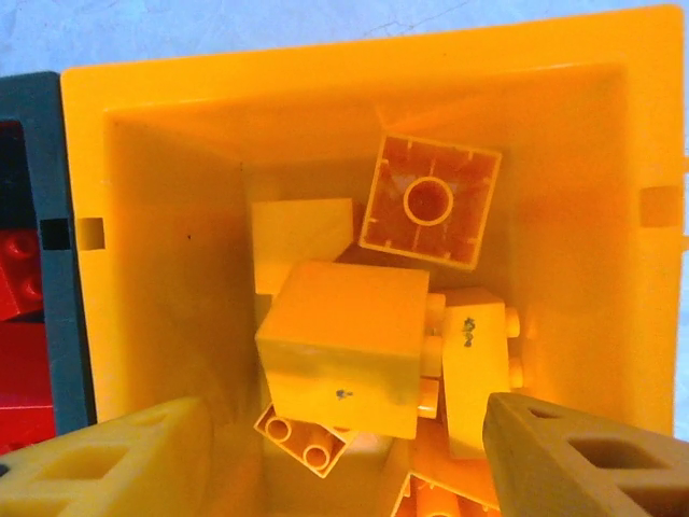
Query: Estimate the extra distance from the camera to the yellow bin at (162,270) compared with the spot at pixel (64,473). (Unit: m)
Result: 0.036
Query: Estimate the extra distance from the camera to the spot at pixel (532,320) compared with the spot at pixel (360,61). (Unit: m)
Result: 0.053
Query: Estimate the extra distance from the camera to the spot at pixel (264,169) compared with the spot at pixel (540,403). (Unit: m)
Result: 0.075
Query: Estimate the extra distance from the camera to the spot at pixel (504,177) compared with the spot at pixel (580,193). (Unit: m)
Result: 0.051
Query: Taking depth into account, what's the distance between the spot at pixel (580,193) and the yellow bin at (162,270)? (Unit: m)
Result: 0.101
Query: The spot at pixel (532,320) and the spot at pixel (360,61): distance? (Unit: m)
Result: 0.096
